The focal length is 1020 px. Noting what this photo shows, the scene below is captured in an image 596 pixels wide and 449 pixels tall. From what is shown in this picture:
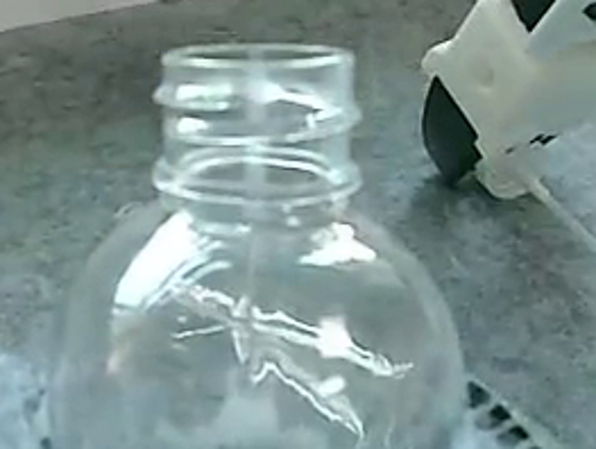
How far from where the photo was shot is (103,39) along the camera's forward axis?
0.443m

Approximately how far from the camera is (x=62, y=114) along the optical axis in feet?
1.288

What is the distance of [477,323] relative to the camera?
310 mm

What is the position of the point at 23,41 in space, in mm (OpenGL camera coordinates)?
(-119, 80, -438)

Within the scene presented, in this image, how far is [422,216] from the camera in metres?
0.352

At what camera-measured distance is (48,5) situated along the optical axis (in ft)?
1.475

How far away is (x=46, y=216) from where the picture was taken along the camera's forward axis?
0.340 m

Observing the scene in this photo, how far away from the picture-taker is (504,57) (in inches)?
12.34

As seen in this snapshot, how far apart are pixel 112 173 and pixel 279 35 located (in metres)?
0.125

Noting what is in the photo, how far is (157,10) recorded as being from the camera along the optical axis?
46.6 centimetres

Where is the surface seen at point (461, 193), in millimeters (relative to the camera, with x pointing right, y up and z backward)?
(55, 10, -364)

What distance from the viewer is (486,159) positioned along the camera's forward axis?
1.148ft

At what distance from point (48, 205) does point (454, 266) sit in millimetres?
136

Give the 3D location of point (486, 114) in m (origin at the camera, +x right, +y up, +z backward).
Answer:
(0.057, 0.034, -0.330)
